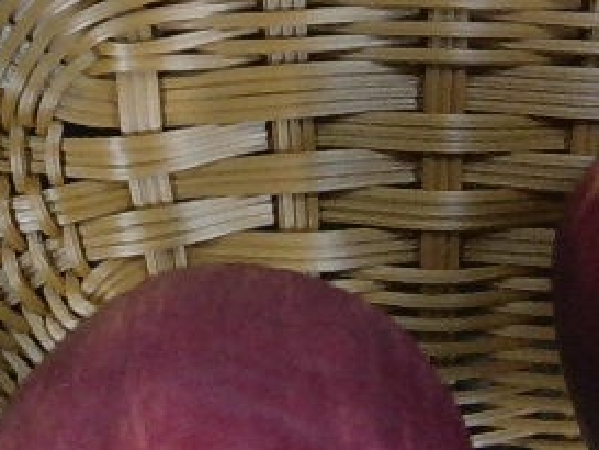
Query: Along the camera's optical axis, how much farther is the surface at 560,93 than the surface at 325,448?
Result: 10.3cm
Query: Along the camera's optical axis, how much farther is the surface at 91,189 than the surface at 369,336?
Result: 7.0cm
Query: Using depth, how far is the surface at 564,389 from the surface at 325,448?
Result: 13.6cm
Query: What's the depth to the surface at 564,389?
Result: 24.0cm
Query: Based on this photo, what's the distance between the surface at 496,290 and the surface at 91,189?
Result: 9.0cm
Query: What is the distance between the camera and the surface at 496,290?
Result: 23.1cm
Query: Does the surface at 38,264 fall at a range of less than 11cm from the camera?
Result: No
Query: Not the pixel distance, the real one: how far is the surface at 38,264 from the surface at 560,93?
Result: 11.4cm
